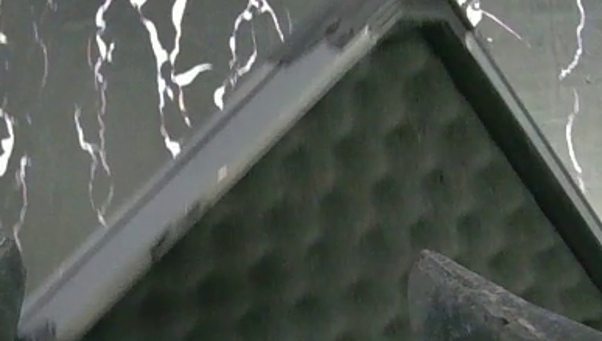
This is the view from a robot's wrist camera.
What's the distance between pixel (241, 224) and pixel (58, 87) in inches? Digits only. 9.1
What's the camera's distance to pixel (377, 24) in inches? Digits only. 7.7
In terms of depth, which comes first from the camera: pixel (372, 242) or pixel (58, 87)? pixel (372, 242)
